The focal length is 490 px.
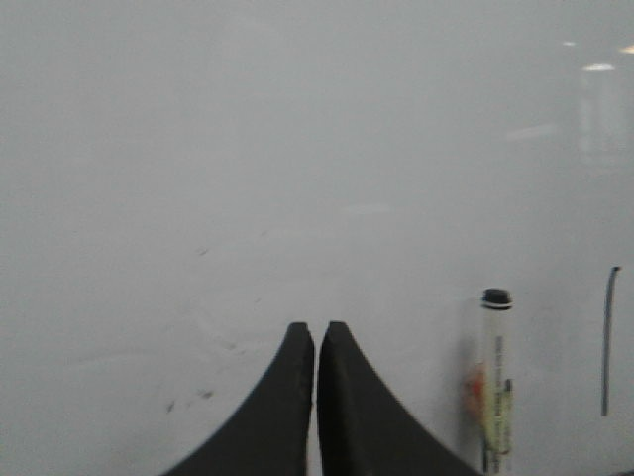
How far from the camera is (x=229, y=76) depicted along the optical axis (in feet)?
0.74

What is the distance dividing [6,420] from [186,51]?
0.18 meters

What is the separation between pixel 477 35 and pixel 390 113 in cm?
6.8

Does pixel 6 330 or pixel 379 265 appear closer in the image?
pixel 6 330

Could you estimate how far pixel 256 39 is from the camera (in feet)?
0.75

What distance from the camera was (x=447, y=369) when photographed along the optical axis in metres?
0.28

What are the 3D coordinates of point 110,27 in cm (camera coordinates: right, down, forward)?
(-8.6, -7.9, 20.5)

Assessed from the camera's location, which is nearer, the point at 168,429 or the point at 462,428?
the point at 168,429

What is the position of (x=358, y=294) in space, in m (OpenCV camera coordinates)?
(0.021, 0.040, 0.259)

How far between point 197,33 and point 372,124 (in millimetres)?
94

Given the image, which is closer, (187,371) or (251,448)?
(251,448)

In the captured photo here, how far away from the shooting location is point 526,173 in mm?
288

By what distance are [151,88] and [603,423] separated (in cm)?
35.5

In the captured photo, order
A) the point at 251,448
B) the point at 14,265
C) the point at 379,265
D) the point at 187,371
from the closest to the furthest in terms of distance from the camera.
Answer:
the point at 251,448 < the point at 14,265 < the point at 187,371 < the point at 379,265

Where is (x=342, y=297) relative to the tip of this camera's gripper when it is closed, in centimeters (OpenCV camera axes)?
(1.3, 0.8, 14.0)

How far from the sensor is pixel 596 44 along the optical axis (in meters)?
0.30

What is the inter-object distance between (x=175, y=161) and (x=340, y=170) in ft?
0.26

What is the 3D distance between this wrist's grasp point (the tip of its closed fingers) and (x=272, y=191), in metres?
0.13

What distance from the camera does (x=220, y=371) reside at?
23.9 centimetres

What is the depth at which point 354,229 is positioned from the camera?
0.833 feet

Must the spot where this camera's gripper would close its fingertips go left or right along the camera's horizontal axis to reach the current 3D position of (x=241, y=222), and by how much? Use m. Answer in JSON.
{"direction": "left", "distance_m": 0.036}

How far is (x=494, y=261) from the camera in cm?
28.7

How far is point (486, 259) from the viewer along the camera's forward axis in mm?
285

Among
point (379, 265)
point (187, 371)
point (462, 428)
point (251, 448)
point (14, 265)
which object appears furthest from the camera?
point (462, 428)

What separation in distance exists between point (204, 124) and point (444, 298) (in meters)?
0.16

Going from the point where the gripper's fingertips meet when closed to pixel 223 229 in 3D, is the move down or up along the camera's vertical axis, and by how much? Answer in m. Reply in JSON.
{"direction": "up", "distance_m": 0.028}

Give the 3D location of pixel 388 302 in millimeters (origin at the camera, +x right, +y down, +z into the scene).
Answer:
(39, 46, 266)
